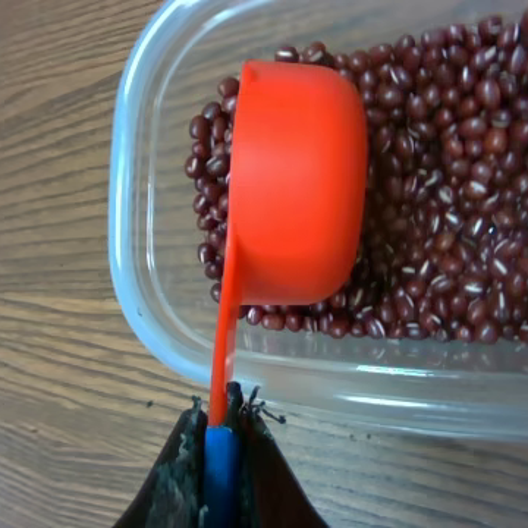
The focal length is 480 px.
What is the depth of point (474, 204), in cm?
14.3
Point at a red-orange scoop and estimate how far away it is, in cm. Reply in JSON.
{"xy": [299, 129], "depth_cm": 9.9}
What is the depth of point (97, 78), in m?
0.250
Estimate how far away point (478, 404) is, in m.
0.097
